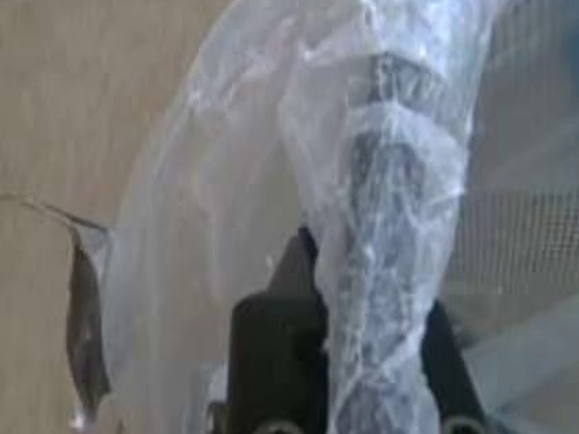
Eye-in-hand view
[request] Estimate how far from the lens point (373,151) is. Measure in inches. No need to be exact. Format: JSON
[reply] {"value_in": 4}
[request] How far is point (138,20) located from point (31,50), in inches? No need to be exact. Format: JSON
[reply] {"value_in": 3}
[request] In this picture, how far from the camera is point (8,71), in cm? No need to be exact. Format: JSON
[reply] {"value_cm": 40}
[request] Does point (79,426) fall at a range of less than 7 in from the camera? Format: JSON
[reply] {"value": false}
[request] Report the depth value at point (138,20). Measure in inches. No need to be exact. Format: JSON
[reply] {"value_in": 17}
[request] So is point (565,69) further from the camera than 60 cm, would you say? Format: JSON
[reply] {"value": false}
